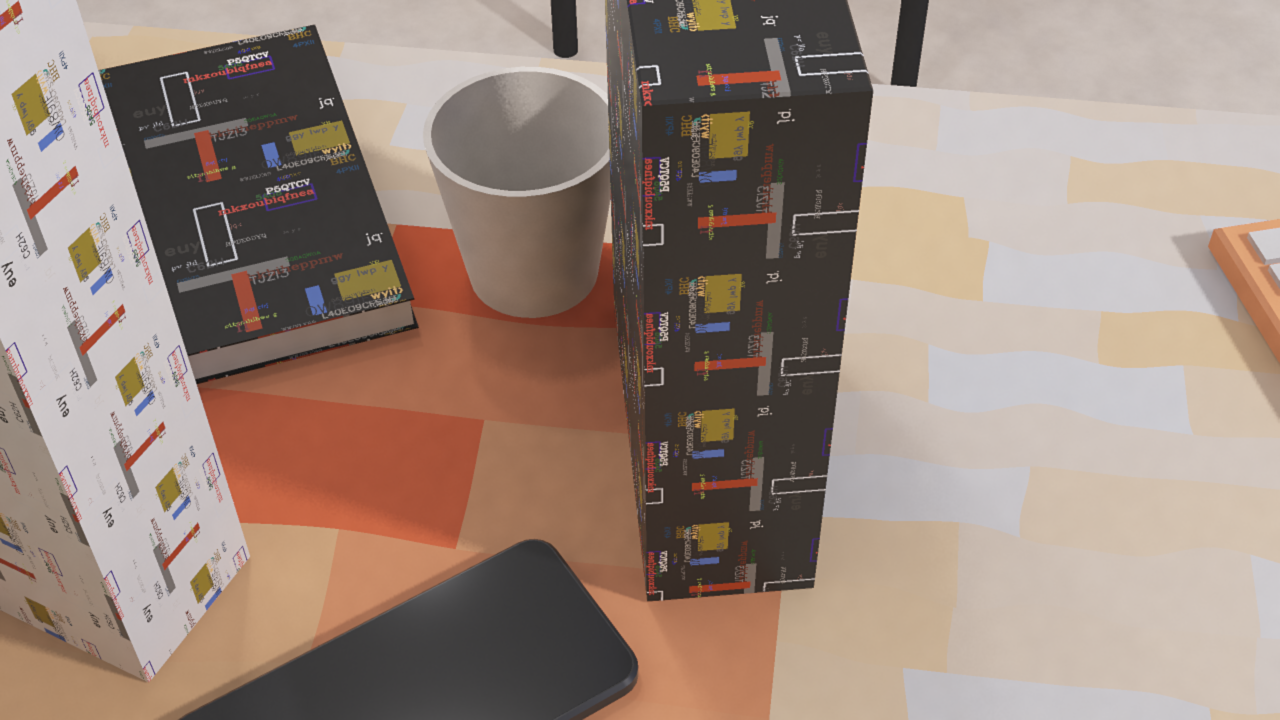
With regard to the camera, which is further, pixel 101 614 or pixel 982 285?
pixel 982 285

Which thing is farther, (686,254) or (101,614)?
(101,614)

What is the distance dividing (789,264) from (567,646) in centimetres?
16.9

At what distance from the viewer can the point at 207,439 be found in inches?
21.35

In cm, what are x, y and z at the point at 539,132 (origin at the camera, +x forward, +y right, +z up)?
(67.4, -4.0, 9.1)

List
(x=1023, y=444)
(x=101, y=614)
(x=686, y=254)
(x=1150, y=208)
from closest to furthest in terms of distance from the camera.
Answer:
(x=686, y=254)
(x=101, y=614)
(x=1023, y=444)
(x=1150, y=208)

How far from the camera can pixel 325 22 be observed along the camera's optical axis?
1926mm

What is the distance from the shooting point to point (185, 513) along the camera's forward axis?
0.545 meters

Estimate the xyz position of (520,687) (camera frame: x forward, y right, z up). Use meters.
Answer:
(0.549, -0.039, -0.107)

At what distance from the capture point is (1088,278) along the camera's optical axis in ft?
2.246

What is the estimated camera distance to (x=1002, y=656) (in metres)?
0.565

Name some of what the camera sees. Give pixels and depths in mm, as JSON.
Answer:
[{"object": "box", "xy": [732, 276], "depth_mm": 465}, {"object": "cup", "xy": [524, 151], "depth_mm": 679}]

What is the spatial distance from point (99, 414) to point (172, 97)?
0.956ft

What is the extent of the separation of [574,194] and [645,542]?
0.137 m

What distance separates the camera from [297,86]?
0.744m

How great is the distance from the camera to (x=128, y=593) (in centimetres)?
53.1

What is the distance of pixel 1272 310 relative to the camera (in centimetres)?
65.3

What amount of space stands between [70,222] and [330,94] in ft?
1.008
